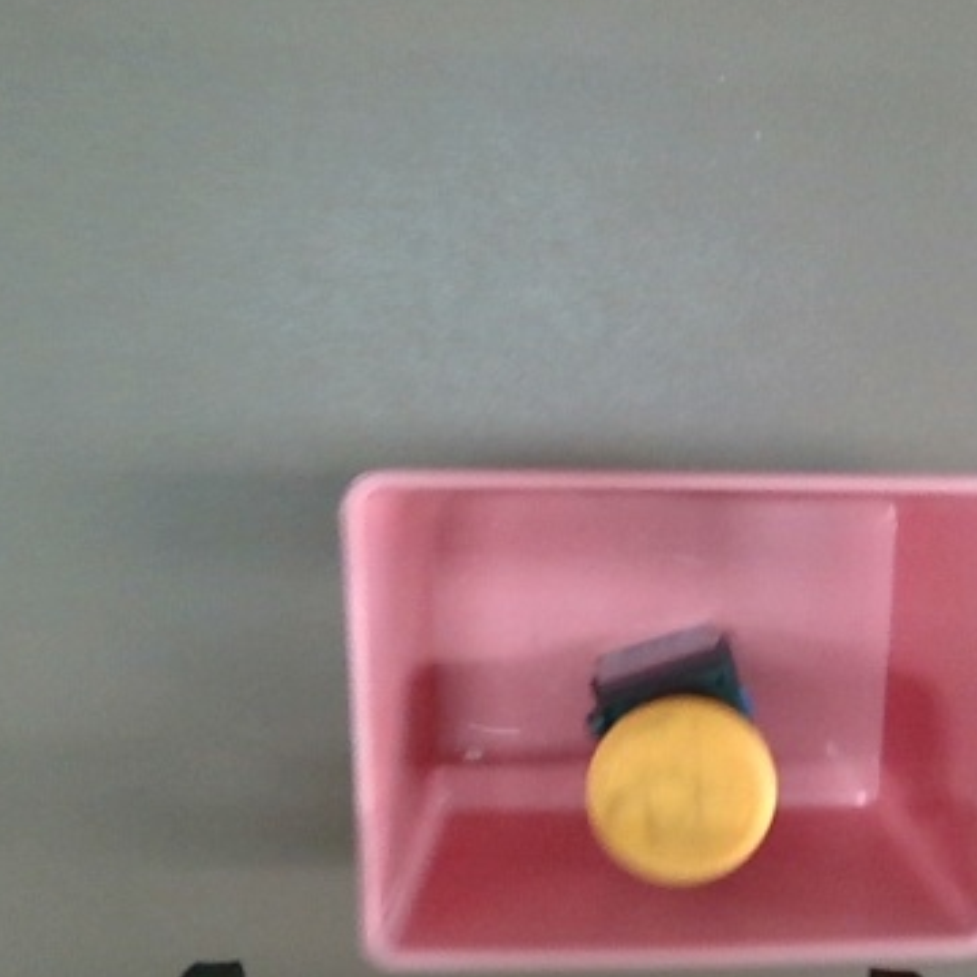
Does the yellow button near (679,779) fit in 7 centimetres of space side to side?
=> yep
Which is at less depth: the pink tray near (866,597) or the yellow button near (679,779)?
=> the yellow button
